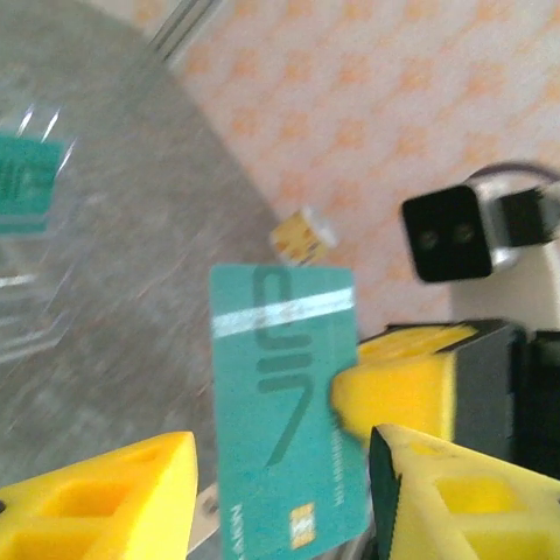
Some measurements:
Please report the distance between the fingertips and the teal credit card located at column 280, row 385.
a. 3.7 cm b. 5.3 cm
a
